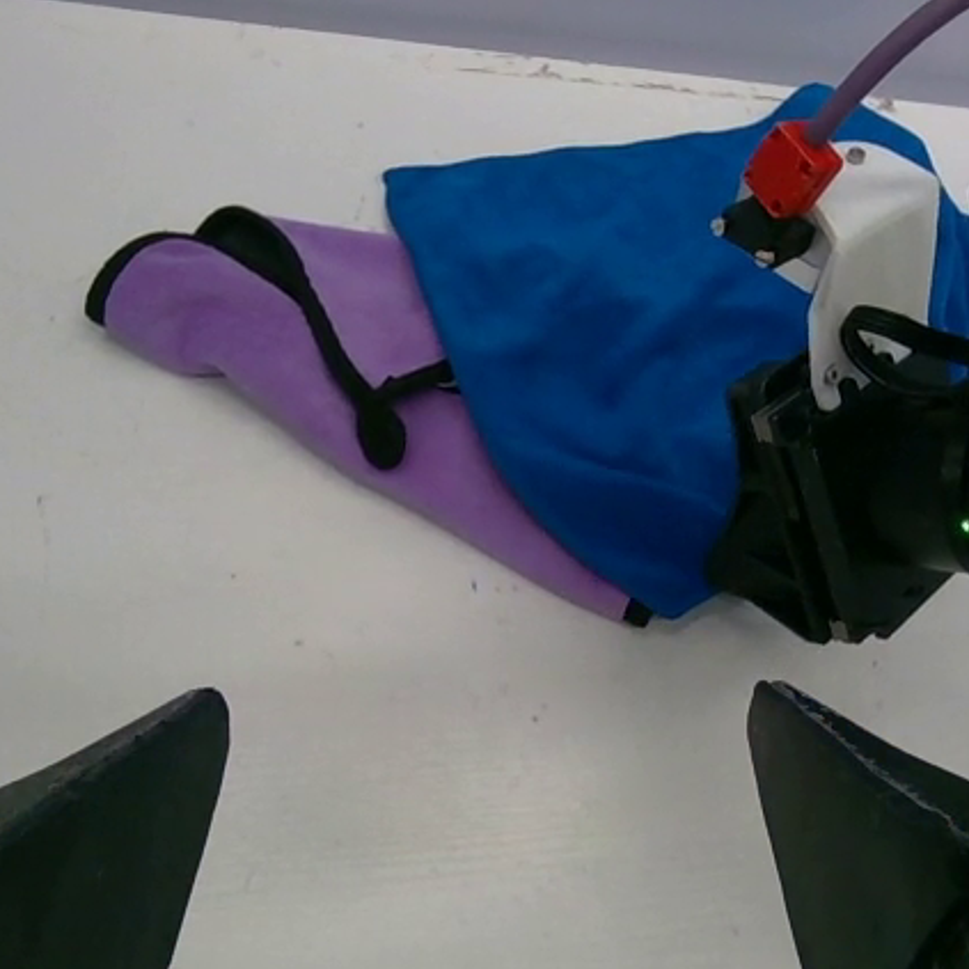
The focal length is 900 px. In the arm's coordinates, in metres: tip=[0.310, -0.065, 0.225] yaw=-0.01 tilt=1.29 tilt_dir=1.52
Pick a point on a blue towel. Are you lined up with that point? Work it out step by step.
Blue towel: at (599, 319)
Spot straight below the gripper: (416, 853)
Gap right in the image ≈ 0.074 m
Gap up in the image ≈ 0.251 m
Image right, in the arm's axes = (cos(yaw), sin(yaw)) = (cos(-0.01), sin(-0.01)) = (1.000, -0.010)
Image up, in the arm's axes = (-sin(yaw), cos(yaw)) = (0.010, 1.000)
Move = gap right × image right + gap up × image up = 0.074 × (1.000, -0.010) + 0.251 × (0.010, 1.000) = (0.077, 0.250) m
New position = tip + move = (0.310, -0.065) + (0.077, 0.250) = (0.387, 0.185) m
Length of the move = √(0.077² + 0.250²) = 0.262 m
Lined up (within 0.02 m)? 0.262 ≥ 0.02, so no
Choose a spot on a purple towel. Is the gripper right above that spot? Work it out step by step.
Purple towel: at (308, 314)
Spot straight below the gripper: (416, 853)
Gap right in the image ≈ -0.063 m
Gap up in the image ≈ 0.230 m
Image right, in the arm's axes = (cos(yaw), sin(yaw)) = (cos(-0.01), sin(-0.01)) = (1.000, -0.010)
Image up, in the arm's axes = (-sin(yaw), cos(yaw)) = (0.010, 1.000)
Move = gap right × image right + gap up × image up = -0.063 × (1.000, -0.010) + 0.230 × (0.010, 1.000) = (-0.061, 0.231) m
New position = tip + move = (0.310, -0.065) + (-0.061, 0.231) = (0.249, 0.166) m
Length of the move = √((-0.061)² + 0.231²) = 0.239 m
Lined up (within 0.02 m)? 0.239 ≥ 0.02, so no
